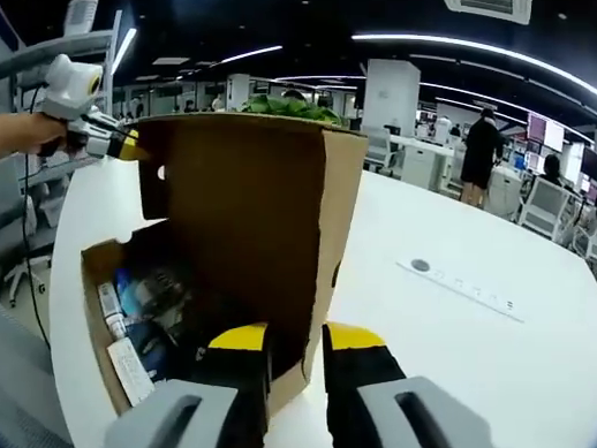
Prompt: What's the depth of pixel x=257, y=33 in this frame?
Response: ~3772 mm

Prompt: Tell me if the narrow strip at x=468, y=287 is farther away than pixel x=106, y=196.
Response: No

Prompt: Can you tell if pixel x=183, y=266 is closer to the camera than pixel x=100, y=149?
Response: No

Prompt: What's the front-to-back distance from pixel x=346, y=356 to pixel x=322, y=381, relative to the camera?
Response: ~145 mm

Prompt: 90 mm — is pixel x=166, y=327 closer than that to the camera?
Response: No

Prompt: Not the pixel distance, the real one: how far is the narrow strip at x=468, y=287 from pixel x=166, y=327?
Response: ~480 mm

